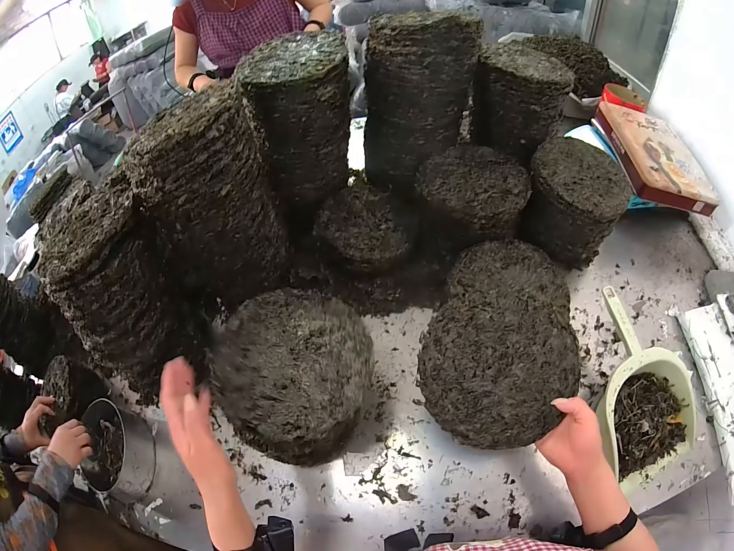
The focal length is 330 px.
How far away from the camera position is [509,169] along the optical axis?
21.33 inches

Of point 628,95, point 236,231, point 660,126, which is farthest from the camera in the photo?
point 628,95

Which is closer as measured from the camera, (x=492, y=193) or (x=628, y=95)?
(x=492, y=193)

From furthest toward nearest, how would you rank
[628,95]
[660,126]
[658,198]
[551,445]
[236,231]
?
1. [628,95]
2. [660,126]
3. [658,198]
4. [236,231]
5. [551,445]

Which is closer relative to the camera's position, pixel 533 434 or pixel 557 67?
pixel 533 434

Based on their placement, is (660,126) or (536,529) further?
(660,126)

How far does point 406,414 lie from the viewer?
492mm

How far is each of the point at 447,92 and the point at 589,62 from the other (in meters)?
0.920

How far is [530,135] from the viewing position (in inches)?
22.69

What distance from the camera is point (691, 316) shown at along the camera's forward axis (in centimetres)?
46.9

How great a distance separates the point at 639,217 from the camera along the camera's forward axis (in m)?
0.678

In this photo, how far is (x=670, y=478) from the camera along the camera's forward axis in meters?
0.318

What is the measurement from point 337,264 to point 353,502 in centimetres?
42.9

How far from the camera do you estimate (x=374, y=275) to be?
0.631m

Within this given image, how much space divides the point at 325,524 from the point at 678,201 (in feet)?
3.316

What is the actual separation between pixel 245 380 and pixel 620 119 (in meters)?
1.070

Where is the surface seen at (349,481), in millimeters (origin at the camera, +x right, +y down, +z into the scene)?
(-37, 310, 438)

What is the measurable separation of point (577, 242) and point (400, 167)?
1.251 ft

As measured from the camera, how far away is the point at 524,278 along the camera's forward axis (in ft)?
1.658

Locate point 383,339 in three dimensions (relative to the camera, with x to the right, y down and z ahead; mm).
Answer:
(28, 112, 574)

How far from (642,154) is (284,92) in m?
0.794

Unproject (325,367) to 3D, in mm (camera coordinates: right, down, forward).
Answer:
(-50, 104, 371)

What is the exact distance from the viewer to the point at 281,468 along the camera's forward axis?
461mm
